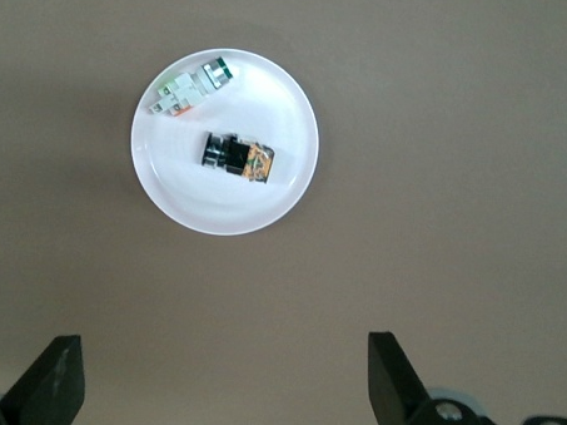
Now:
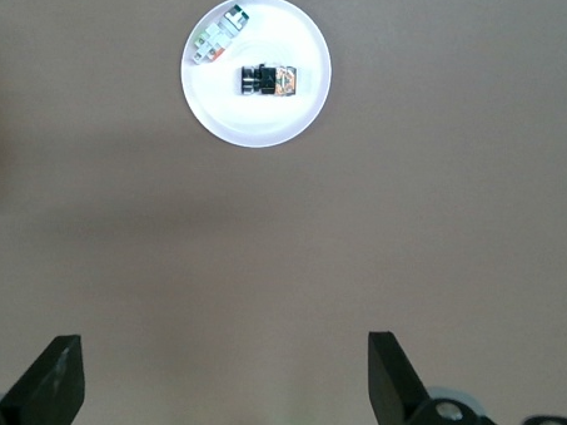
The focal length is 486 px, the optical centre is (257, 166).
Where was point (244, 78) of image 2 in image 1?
[209, 148]
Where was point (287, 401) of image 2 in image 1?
out of view
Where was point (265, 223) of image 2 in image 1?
[194, 321]
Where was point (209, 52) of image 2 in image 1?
[173, 106]
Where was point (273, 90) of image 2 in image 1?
[240, 172]
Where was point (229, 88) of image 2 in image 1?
[188, 154]
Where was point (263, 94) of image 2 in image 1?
[228, 172]
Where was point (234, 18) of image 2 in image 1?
[214, 73]
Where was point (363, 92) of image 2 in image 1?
[348, 196]
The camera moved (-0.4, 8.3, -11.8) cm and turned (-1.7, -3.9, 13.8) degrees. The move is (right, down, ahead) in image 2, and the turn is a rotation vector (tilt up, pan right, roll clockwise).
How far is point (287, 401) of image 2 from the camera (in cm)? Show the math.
Same point in image 1: out of view, so can't triangulate
Depth ≈ 70.6 cm
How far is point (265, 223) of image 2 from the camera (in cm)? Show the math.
Same point in image 1: (194, 321)
Lens distortion: small
Corrected for the turn = (194, 321) rotated by (1.7, 3.9, -13.8) degrees = (264, 311)
Parallax in y = 311 − 223 = 88 px
Pixels from centre = 311 − 166 = 145 px
Depth = (focal length × move down − pixels from centre × move ahead) ÷ parallax = (486 × 8.3 − 145 × (-11.8)) ÷ 88 = (4033.8 − (-1711)) ÷ 88 = 5744.8 ÷ 88 = 65.3 cm
